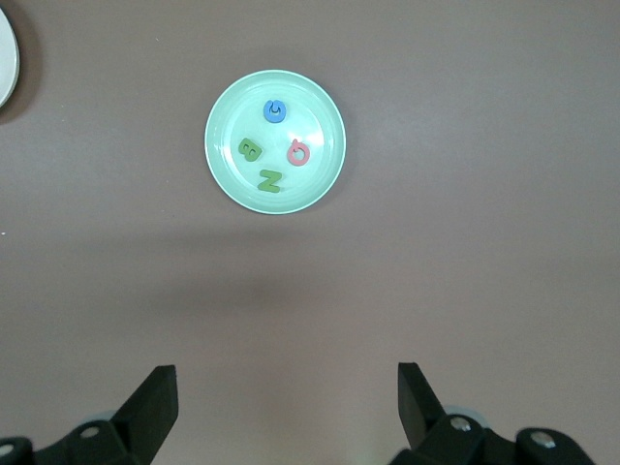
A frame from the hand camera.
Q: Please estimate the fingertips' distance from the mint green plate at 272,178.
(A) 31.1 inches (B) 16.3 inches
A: (B)
